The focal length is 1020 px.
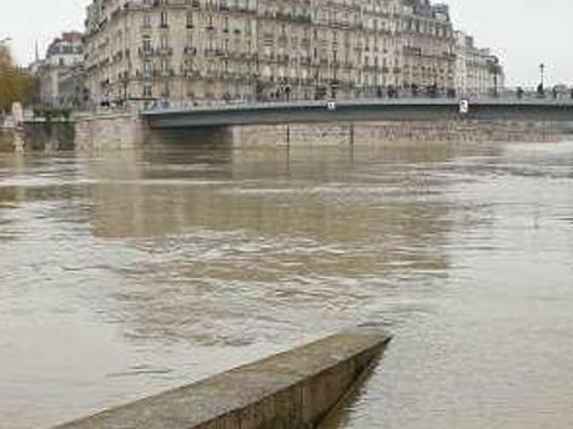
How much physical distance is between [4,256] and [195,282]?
14.9ft

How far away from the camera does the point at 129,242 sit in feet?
63.8

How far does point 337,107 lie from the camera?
7392cm

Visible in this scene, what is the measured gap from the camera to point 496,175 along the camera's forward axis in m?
48.4

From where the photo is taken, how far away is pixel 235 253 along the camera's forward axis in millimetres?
17585

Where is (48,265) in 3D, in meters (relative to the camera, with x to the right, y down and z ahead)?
(-3.80, 0.81, 16.11)

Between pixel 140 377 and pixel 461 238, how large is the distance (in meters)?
12.1

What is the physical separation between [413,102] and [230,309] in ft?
191

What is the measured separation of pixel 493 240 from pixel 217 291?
7988mm

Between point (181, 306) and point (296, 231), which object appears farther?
point (296, 231)

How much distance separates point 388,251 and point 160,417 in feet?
41.4

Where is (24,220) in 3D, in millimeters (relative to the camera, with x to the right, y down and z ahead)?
(-6319, 136, 24341)

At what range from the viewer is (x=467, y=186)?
38542mm

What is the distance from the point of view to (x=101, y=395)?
827cm

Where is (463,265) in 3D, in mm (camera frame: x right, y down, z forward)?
(2789, 798, 16250)

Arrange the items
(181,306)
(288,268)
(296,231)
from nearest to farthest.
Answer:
(181,306), (288,268), (296,231)

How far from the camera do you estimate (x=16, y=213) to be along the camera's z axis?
26.3 m

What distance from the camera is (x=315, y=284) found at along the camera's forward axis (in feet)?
46.6

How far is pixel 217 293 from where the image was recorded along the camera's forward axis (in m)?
13.4

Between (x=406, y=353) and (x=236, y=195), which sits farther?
(x=236, y=195)

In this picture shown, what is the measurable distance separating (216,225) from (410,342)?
1283 centimetres

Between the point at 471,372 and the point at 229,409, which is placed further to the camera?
the point at 471,372

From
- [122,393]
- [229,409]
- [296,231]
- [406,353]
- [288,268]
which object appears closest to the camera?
[229,409]
